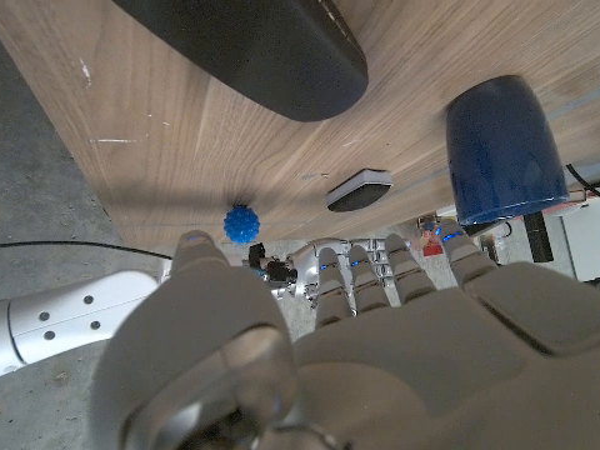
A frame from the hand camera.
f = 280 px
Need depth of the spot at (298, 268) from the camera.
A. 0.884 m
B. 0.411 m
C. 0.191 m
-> B. 0.411 m
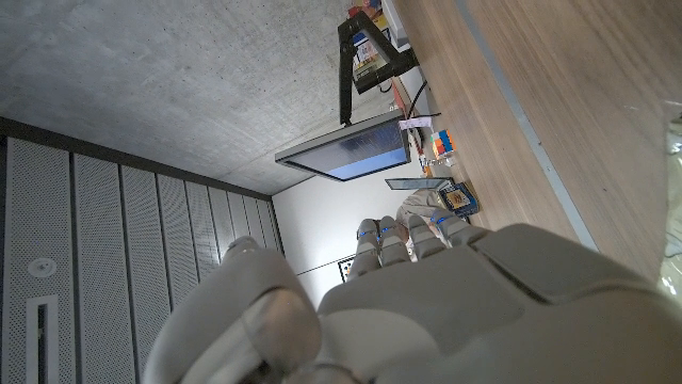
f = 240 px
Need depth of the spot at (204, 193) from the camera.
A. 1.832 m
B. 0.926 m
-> A. 1.832 m
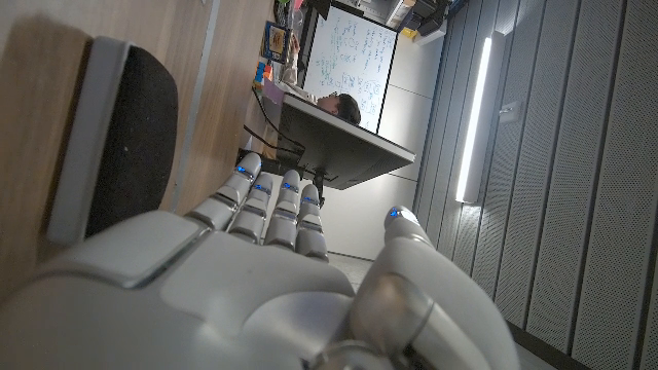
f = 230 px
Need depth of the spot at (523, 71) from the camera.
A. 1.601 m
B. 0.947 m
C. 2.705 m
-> A. 1.601 m
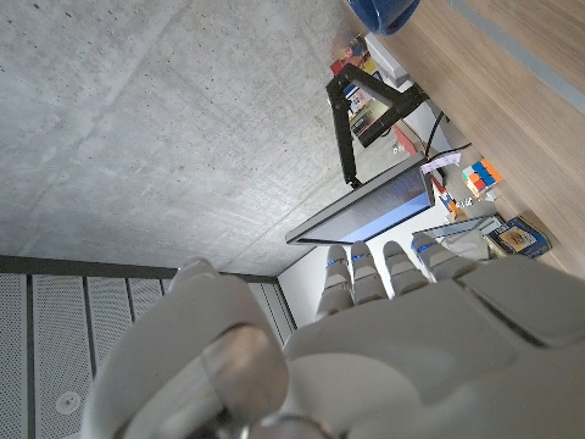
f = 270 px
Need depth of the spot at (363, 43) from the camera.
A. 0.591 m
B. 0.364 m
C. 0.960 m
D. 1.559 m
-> C. 0.960 m
